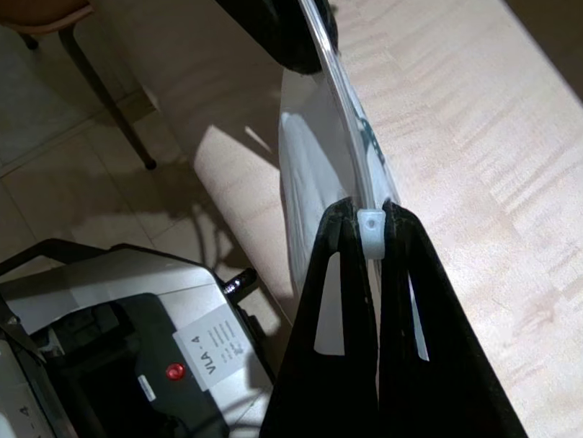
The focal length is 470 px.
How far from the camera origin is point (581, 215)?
9.79 inches

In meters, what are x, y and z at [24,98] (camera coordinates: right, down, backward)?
(-0.641, -0.289, -1.172)

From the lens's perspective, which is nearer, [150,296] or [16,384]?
[16,384]

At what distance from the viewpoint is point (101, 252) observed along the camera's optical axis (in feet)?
2.694

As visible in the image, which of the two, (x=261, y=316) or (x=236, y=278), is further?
(x=261, y=316)

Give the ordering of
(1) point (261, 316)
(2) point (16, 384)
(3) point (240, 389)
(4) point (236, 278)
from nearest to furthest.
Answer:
(2) point (16, 384) → (3) point (240, 389) → (4) point (236, 278) → (1) point (261, 316)

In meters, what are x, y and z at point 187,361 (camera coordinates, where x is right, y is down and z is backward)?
(-0.166, 0.227, -0.750)

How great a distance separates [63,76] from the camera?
1.181 meters

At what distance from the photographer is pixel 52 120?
1155 mm

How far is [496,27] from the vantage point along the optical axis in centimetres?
27.4

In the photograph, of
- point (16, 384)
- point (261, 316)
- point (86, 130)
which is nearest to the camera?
point (16, 384)

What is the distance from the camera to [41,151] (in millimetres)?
1137

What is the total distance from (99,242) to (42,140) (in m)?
0.290

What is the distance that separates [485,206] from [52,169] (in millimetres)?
1102

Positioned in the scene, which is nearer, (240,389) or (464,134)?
(464,134)

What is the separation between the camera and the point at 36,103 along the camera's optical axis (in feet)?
3.828

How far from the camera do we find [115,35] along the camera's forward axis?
0.300 meters

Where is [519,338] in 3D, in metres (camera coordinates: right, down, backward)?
(0.121, 0.063, -0.236)

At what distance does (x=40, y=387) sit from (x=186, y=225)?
657 millimetres

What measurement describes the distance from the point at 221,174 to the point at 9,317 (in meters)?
0.334

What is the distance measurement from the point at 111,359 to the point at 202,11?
64.8 cm

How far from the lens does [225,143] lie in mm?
269

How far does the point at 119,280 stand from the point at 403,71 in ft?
2.117
